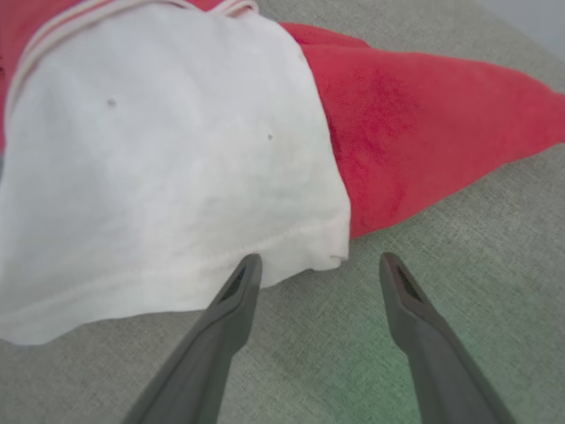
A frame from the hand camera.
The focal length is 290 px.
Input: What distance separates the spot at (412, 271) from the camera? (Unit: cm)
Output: Around 13.4 centimeters.
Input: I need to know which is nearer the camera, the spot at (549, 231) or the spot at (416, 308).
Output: Pretty sure it's the spot at (416, 308).
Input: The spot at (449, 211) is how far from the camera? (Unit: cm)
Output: 14.1 centimeters or so.
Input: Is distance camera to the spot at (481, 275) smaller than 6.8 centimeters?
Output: No.
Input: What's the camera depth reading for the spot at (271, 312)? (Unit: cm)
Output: 13.5 centimeters, roughly.
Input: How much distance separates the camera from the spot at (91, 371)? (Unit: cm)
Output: The camera is 14.0 centimeters from the spot at (91, 371).
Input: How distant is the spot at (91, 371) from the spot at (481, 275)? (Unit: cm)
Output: 18.9 centimeters
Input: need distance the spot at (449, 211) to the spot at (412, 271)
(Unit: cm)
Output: About 3.7 centimeters.
